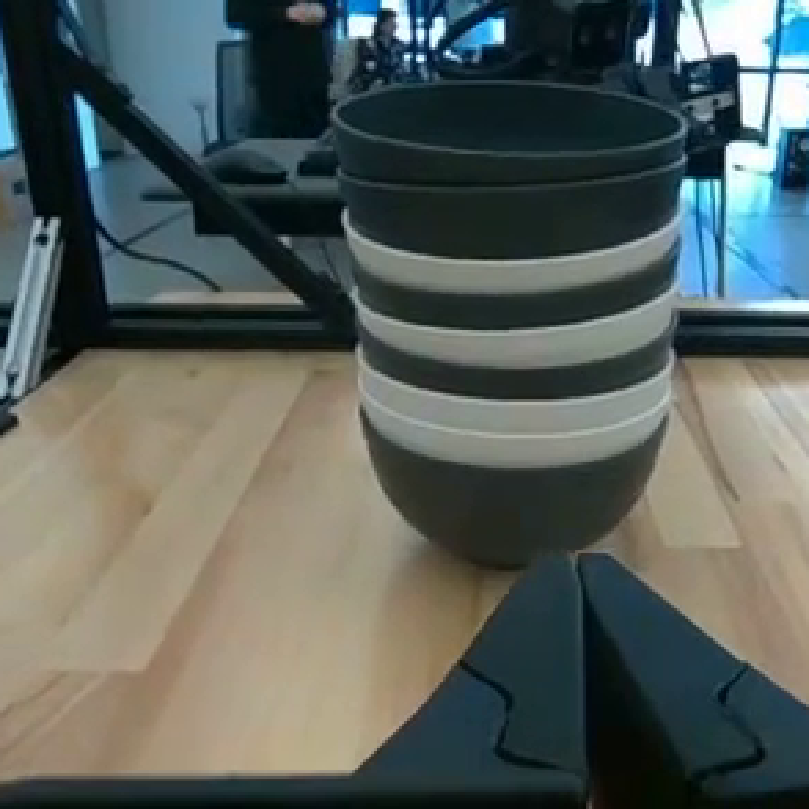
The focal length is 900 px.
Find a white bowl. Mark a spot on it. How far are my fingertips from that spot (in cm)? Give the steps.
Where the fingertips would meet: pixel (590, 588), depth ≈ 10.9 cm
White bowl: pixel (592, 342), depth ≈ 36.1 cm
Forward = object depth - fingertip depth = 36.1 - 10.9 = 25.2 cm
Right of the fingertips ≈ 2.5 cm
Down from the fingertips ≈ -5.6 cm
Straight-line distance = √(forward² + right² + down²) = √(25.2² + 2.5² + (-5.6)²) = 25.9 cm
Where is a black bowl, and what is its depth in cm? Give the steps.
Pixel: (499, 515)
Edge pixels: (384, 488), (640, 495)
Size in pixels = √((640 - 384)² + (495 - 488)²) = 256 px
Real size ≈ 11.8 cm
Distance from the camera = focal length · real size / size in pixels = 900 · 11.8 / 256 = 41.5 cm
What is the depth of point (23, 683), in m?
0.362
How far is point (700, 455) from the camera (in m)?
0.570
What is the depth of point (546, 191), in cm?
32.8
